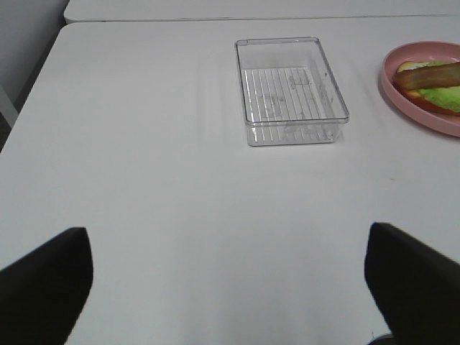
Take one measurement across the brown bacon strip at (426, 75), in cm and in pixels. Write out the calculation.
Physical size ≈ 3.3 cm
Edges: (426, 67), (428, 88)
Size in pixels = √((428 − 426)² + (88 − 67)²) = 21 px
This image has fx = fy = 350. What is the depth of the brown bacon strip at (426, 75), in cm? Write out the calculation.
Distance from the camera = focal length × physical size ÷ size in pixels = 350 × 3.3 ÷ 21 = 55.0 cm
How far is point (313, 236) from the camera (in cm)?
39.3
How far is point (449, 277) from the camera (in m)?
0.08
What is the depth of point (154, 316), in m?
0.34
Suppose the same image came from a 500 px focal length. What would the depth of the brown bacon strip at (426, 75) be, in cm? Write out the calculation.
Distance from the camera = focal length × physical size ÷ size in pixels = 500 × 3.3 ÷ 21 = 78.6 cm
